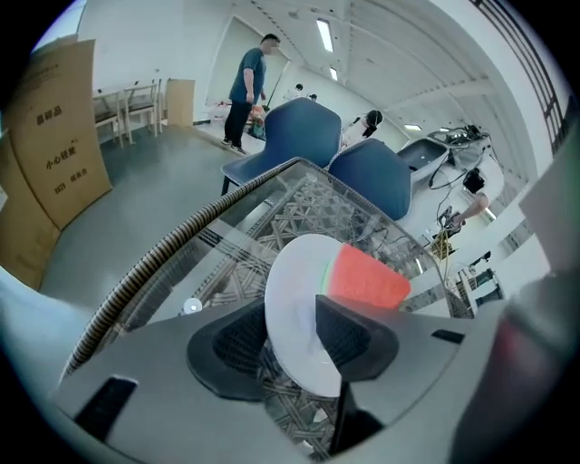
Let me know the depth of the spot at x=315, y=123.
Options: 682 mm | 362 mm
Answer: 682 mm
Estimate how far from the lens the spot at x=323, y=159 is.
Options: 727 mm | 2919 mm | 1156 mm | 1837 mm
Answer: 727 mm
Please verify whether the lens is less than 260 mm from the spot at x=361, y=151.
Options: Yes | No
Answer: No
